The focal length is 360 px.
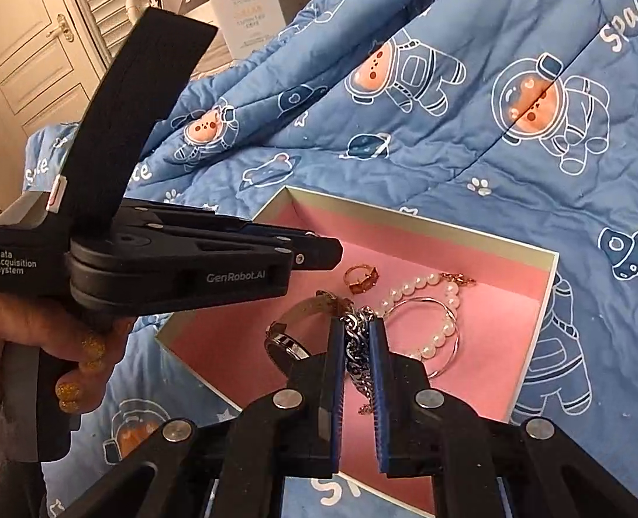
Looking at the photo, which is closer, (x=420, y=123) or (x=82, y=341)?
(x=82, y=341)

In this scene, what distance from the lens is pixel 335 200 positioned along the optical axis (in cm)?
24.8

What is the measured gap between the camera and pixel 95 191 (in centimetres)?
9.9

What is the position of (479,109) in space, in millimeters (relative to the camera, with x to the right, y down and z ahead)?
(132, -124, 259)

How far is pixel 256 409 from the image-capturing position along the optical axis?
7.9 centimetres

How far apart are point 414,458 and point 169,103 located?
4.86 inches

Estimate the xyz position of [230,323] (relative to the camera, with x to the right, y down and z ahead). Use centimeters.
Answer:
(-6.5, 4.7, 25.8)

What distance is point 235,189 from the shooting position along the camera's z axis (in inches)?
14.16

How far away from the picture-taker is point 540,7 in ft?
0.601

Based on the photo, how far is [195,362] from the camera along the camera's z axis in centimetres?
23.5

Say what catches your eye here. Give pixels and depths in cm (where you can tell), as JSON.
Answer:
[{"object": "pearl bracelet", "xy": [414, 287]}, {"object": "blue bear-astronaut quilt", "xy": [589, 121], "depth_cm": 20.4}, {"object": "pink-lined box", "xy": [496, 261], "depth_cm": 19.9}, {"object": "silver chain", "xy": [355, 355]}, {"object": "thin hoop bangle", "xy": [456, 342]}, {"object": "door", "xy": [16, 4]}]

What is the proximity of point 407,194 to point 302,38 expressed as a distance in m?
0.194

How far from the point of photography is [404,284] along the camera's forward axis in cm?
23.5

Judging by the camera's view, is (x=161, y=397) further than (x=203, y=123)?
No

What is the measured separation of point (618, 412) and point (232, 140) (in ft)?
1.383

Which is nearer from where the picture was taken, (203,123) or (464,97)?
(464,97)

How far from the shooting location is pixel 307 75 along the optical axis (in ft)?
1.088

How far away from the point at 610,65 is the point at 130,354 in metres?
0.445
